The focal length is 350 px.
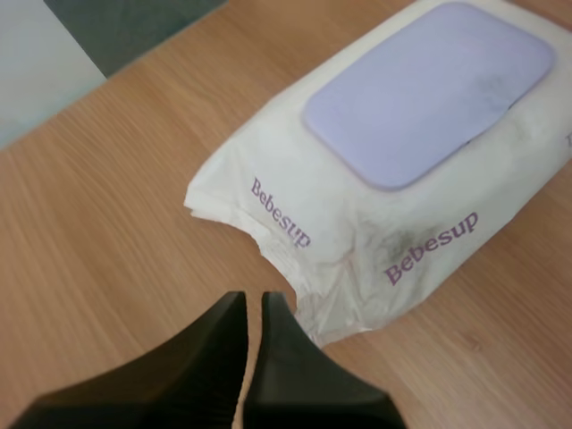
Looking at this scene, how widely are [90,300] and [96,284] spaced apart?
11mm

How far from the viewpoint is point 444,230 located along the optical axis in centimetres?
15.2

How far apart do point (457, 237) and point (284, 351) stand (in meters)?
0.113

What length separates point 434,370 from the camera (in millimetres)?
184

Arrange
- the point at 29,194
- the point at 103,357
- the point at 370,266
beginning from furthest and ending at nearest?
the point at 29,194 → the point at 103,357 → the point at 370,266

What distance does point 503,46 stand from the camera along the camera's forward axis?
16.3cm

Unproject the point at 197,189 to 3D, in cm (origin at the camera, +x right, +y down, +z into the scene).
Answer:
(-5.4, -1.4, 19.8)

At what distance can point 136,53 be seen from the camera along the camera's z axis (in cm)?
29.7

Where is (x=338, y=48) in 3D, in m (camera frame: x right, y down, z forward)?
(0.037, -0.132, 0.277)

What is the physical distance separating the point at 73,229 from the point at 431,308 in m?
0.241

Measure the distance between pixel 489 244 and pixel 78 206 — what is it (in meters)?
0.276

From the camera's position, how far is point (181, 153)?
0.256 m

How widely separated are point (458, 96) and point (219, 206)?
130 mm

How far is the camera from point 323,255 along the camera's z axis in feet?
0.520

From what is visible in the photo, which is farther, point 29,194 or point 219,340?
point 29,194

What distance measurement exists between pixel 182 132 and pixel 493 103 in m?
0.205

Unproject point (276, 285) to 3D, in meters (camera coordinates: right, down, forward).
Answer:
(-0.010, 0.043, 0.211)

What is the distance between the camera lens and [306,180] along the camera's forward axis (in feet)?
0.516

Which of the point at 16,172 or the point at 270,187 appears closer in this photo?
the point at 270,187

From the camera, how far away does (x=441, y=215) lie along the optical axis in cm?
15.0

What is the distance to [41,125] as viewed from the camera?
0.285m

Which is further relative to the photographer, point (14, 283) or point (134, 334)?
point (14, 283)

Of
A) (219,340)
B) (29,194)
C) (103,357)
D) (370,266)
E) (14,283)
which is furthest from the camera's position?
(29,194)
